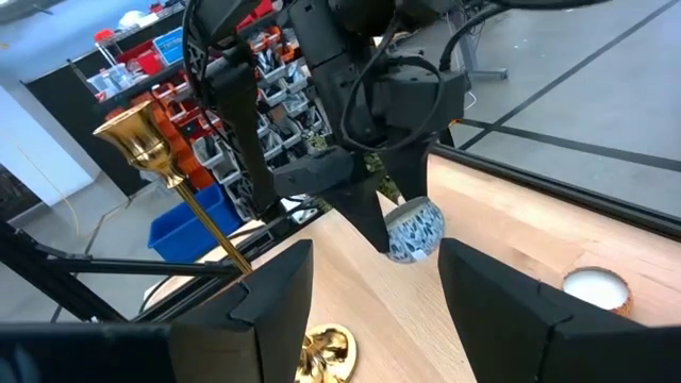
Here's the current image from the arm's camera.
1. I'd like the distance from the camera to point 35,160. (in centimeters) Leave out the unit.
439.6
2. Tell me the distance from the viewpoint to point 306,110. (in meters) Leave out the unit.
2.324
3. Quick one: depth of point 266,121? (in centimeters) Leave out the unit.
227.4
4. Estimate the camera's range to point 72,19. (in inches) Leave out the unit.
152.1
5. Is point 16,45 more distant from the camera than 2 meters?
Yes
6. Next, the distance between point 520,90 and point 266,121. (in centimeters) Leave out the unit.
189.4
